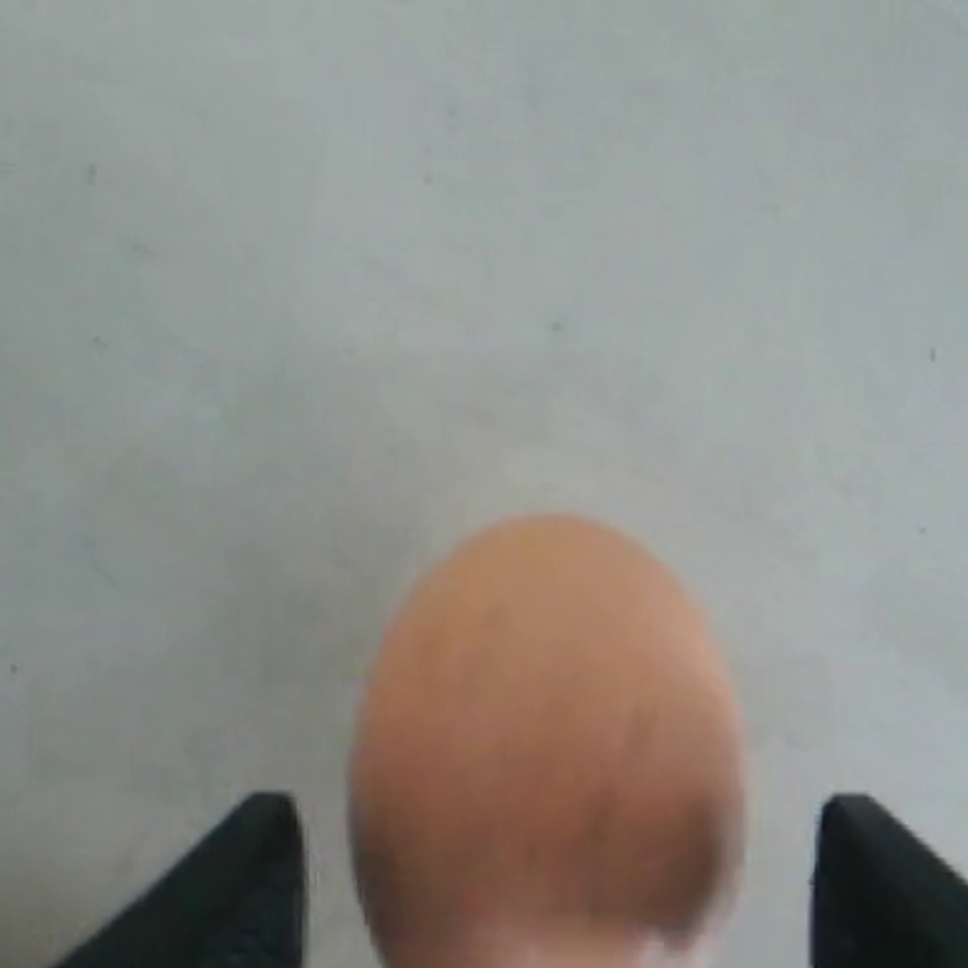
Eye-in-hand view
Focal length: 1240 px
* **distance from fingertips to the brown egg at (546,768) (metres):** 0.011
